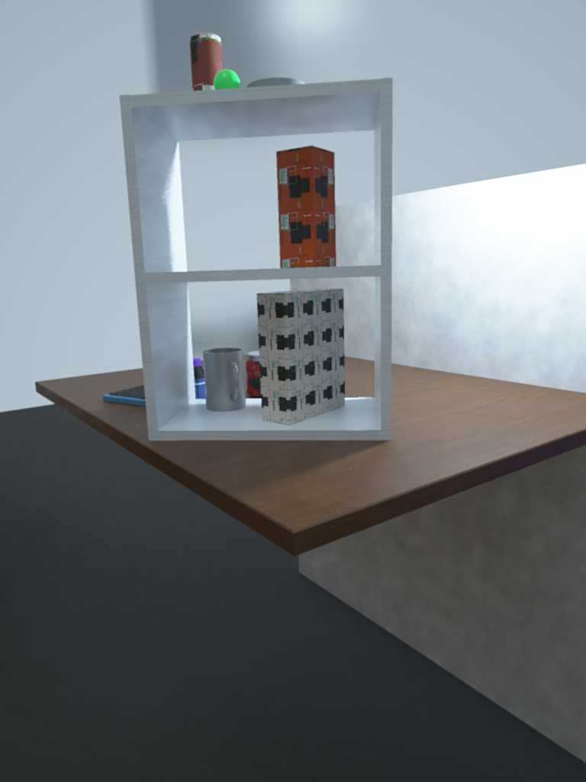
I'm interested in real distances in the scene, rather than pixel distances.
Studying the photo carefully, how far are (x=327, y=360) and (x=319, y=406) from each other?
83 mm

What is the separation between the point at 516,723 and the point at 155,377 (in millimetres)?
1276

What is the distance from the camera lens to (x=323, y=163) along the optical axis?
98.5 centimetres

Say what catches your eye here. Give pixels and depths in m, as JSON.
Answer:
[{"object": "box", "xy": [301, 353], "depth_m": 0.973}, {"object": "ball", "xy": [226, 80], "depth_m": 0.866}]

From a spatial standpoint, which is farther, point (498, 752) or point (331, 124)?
point (498, 752)

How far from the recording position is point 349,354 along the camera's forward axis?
1.804 metres

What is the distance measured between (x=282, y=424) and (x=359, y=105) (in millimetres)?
517

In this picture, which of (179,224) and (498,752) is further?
(498,752)

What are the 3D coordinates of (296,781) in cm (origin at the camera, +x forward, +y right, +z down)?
(131.6, 0.8, 88.7)

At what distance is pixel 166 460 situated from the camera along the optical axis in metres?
0.874

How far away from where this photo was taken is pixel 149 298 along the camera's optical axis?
93.2 centimetres

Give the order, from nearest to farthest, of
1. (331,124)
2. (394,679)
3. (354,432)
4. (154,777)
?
1. (354,432)
2. (331,124)
3. (154,777)
4. (394,679)

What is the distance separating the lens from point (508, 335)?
1.343m

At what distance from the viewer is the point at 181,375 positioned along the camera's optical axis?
1.098 meters

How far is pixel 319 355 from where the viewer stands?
1.014 m

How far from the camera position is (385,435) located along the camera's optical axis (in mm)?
926

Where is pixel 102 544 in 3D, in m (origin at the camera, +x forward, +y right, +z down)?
(2.504, -0.823, 0.665)

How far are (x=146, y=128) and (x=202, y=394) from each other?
511 mm
